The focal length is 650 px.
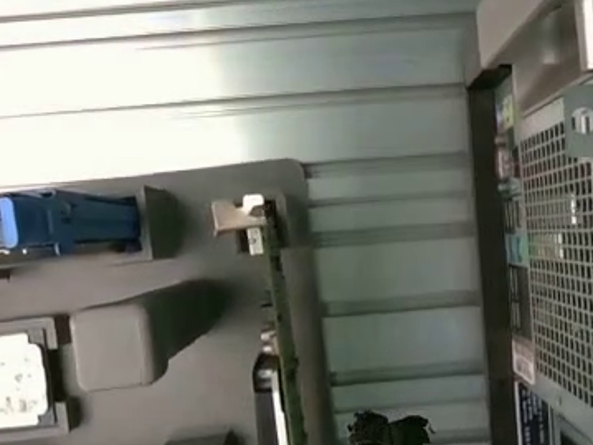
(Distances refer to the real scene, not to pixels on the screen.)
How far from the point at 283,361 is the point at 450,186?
14.5 cm

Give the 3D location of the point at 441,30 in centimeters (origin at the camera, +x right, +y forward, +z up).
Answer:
(8.3, 36.5, 10.8)

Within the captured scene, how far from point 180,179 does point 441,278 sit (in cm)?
15.7

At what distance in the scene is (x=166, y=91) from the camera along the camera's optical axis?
37.8 centimetres

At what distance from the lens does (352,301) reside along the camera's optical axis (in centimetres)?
37.0

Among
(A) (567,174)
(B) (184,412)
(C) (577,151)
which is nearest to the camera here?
(C) (577,151)

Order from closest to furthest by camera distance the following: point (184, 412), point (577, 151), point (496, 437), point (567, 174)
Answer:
point (577, 151), point (567, 174), point (496, 437), point (184, 412)

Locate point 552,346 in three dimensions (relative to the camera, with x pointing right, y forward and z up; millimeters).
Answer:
(114, 278, -55)

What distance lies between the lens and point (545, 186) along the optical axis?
0.899ft

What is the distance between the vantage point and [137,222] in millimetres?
334

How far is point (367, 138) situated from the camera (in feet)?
1.210

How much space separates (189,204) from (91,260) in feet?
0.207

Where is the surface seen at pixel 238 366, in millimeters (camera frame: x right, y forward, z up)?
(-32, 369, -81)

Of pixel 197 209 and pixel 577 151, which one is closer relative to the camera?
pixel 577 151

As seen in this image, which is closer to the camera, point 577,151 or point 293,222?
point 577,151

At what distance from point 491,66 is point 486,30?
19mm

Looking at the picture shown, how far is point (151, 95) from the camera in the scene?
0.379 m

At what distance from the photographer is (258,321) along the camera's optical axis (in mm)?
369

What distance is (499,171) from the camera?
33.7cm

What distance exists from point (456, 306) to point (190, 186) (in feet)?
0.542

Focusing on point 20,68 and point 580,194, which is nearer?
point 580,194

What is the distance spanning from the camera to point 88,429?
37.3cm

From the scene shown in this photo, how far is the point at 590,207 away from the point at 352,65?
0.182m
